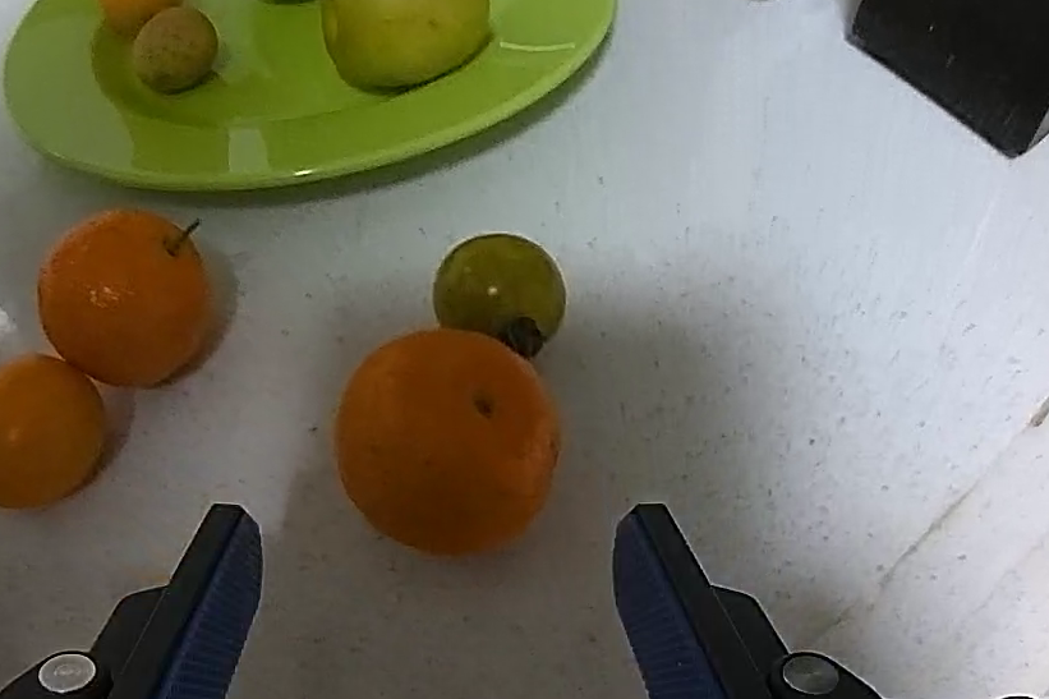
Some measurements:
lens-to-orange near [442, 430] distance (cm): 13.2
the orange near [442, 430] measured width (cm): 4.0
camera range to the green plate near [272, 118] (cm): 23.1
